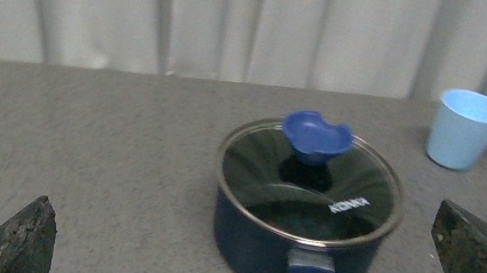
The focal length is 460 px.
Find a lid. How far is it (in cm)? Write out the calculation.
Pixel: (341, 202)
Endpoints: (218, 164), (399, 206)
Apparent size = √((399 − 218)² + (206 − 164)²) = 186 px
Real size ≈ 16.3 cm
Depth = focal length × real size ÷ apparent size = 460 × 16.3 ÷ 186 = 40.3 cm
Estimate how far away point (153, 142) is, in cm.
58.2
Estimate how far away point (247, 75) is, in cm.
72.8
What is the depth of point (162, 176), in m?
0.529
